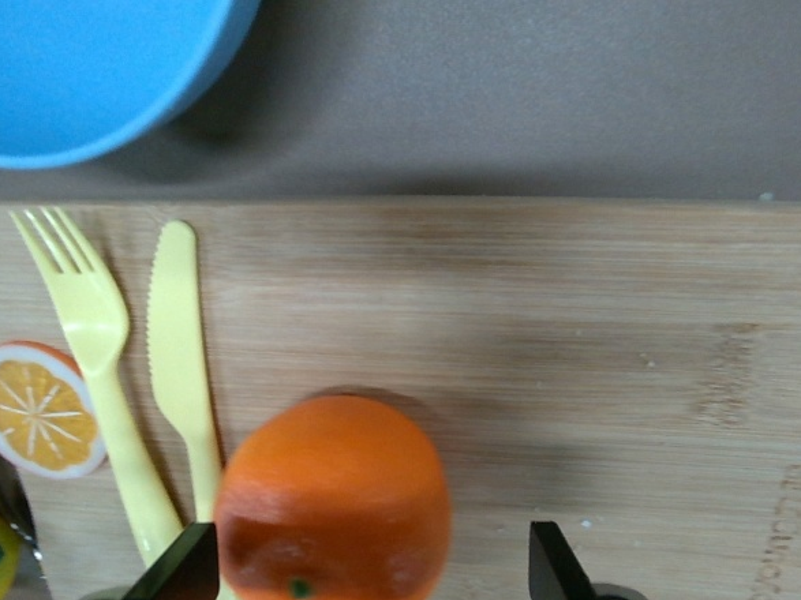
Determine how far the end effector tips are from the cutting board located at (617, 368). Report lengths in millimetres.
~94 millimeters.
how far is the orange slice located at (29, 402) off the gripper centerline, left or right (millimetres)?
Left 136 millimeters.
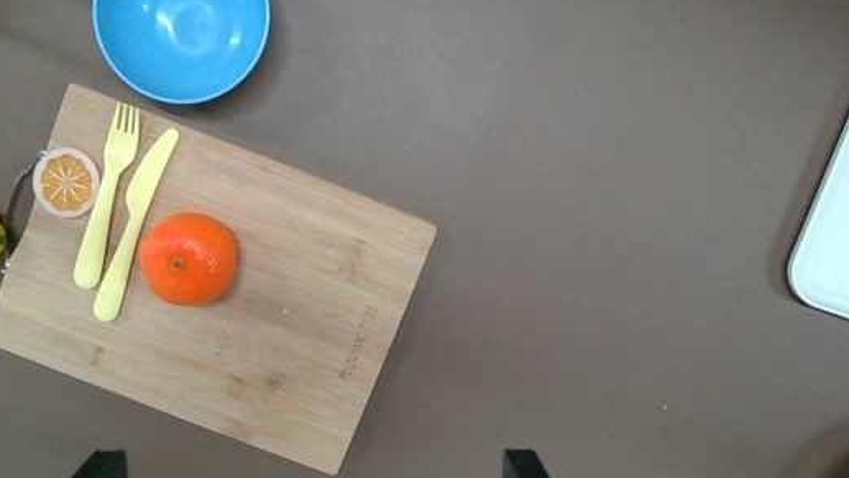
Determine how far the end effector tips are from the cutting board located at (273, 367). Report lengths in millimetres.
~400 millimeters.
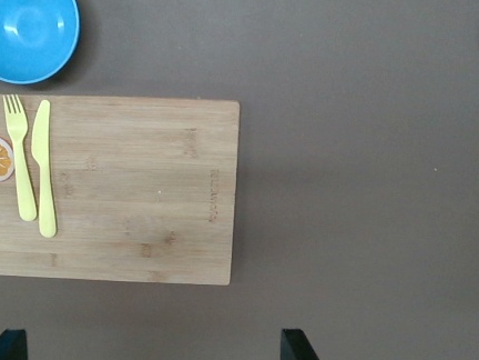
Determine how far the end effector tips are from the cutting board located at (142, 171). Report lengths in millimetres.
~385 millimeters.
